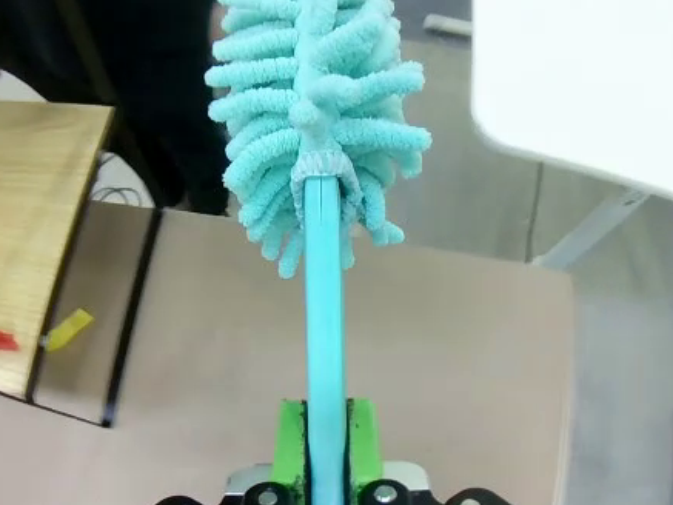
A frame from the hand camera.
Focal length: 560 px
The depth at point (467,416) is 454 millimetres.
Point (584,122) and the teal duster at (314,71) sit about 537 millimetres from each other.
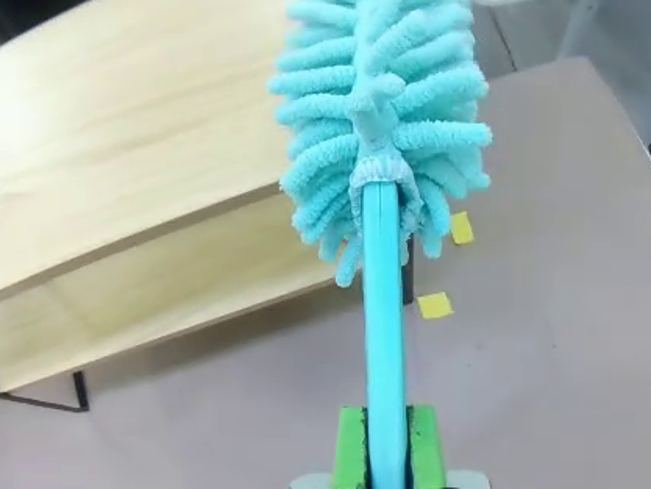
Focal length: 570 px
The depth at the duster at (384,74) is 145 millimetres.
The duster at (384,74) and the shelf at (97,167) sit about 220 millimetres from each other.
